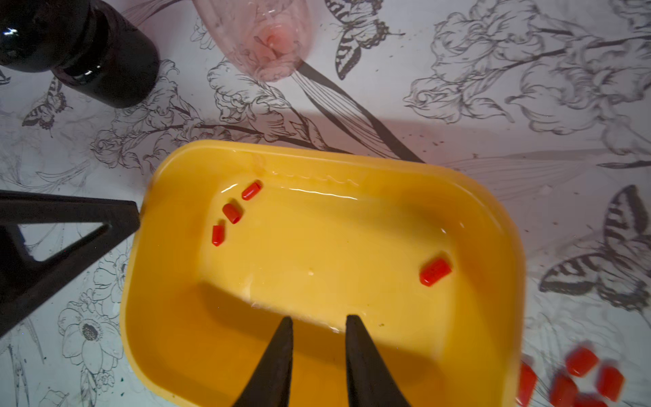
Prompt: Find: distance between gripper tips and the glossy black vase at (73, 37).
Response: 30.2 cm.

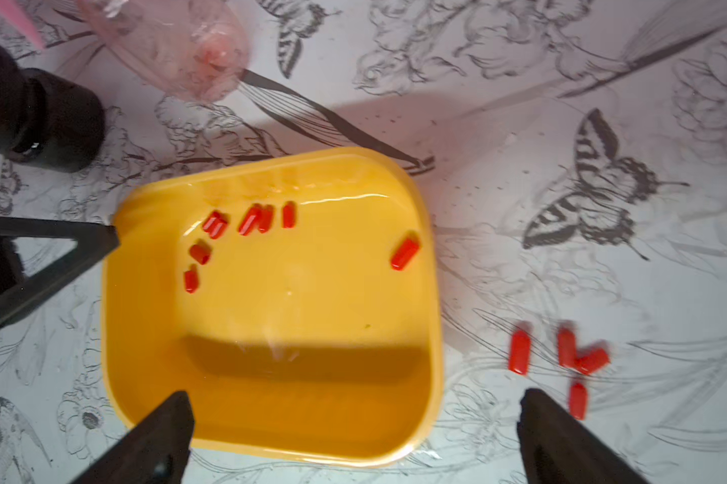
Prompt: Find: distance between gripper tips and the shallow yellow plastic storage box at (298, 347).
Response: 18.3 cm.

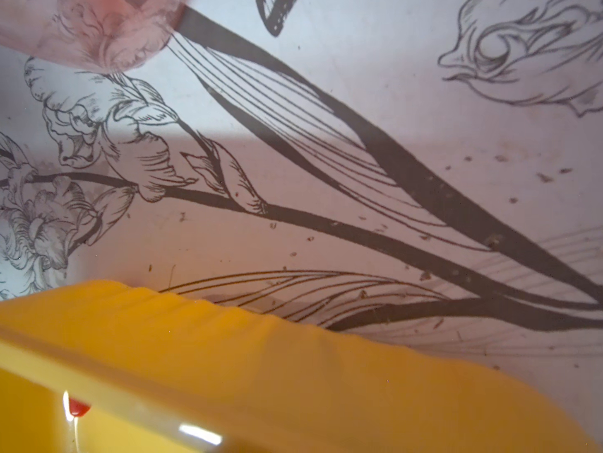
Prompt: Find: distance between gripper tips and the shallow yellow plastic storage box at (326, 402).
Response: 3.2 cm.

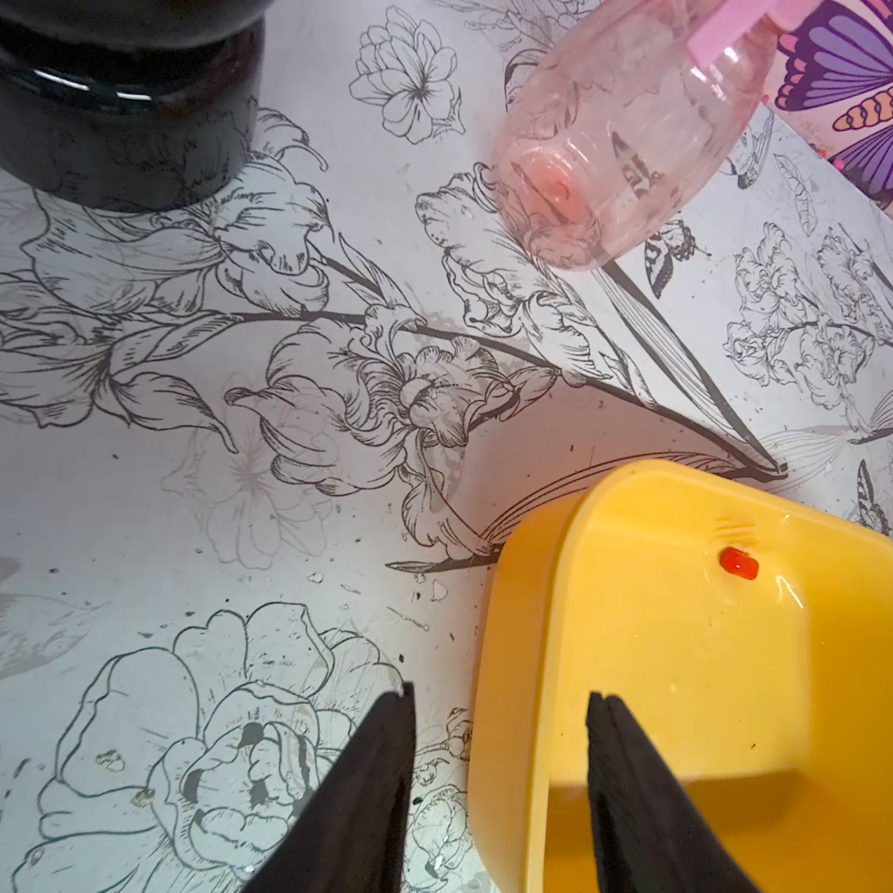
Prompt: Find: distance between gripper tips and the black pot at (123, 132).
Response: 17.3 cm.

